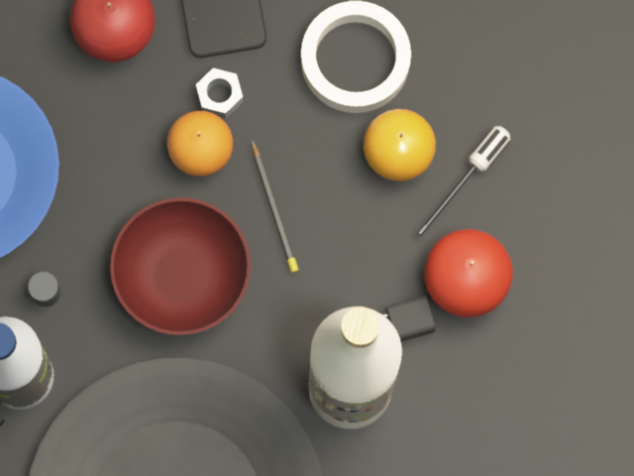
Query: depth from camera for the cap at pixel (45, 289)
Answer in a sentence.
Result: The cap at pixel (45, 289) has a depth from the camera of 2.19 m.
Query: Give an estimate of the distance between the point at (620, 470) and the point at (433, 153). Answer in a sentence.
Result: Taking depth into account, the point at (620, 470) and the point at (433, 153) are 0.33 m apart.
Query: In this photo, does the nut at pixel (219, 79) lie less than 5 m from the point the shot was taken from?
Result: yes
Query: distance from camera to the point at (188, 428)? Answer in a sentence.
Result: The point at (188, 428) sits 2.19 m from the camera.
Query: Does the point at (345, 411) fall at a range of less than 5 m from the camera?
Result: yes
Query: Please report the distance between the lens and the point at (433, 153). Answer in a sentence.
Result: The point at (433, 153) lies at roughly 2.21 m from the camera.
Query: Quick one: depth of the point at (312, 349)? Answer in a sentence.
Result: The point at (312, 349) sits 2.02 m from the camera.
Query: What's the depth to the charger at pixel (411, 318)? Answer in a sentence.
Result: The estimated depth of the charger at pixel (411, 318) from the camera is 2.19 m.
